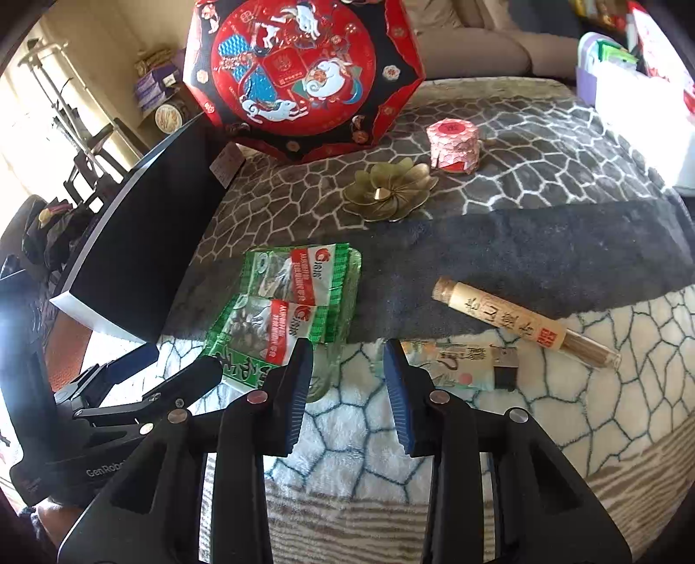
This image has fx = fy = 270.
1. At what distance from the camera does the spot at pixel (x=368, y=165) appear, in meters? Return JSON.
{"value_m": 0.260}
2. At what distance from the camera does the spot at pixel (x=330, y=142) appear, in meters? Return JSON.
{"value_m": 0.278}
3. At what distance from the camera does the spot at pixel (x=530, y=90) appear, in meters? Return JSON.
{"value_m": 0.260}
